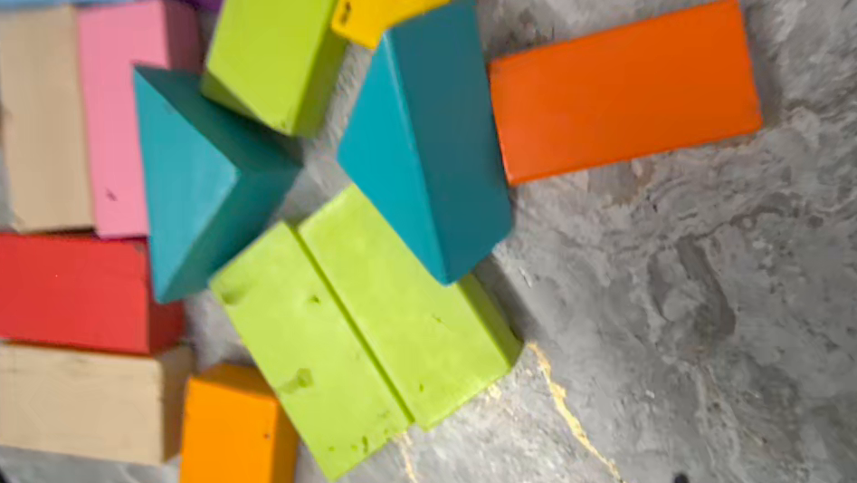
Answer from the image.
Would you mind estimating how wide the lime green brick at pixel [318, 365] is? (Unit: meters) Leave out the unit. 0.027
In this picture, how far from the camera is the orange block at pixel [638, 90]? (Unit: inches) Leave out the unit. 5.6
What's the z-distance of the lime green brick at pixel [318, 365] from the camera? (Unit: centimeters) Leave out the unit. 15.9
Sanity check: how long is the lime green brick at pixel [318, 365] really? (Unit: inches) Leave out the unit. 2.3
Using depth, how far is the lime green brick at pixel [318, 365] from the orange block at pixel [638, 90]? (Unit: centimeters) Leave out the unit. 10.4
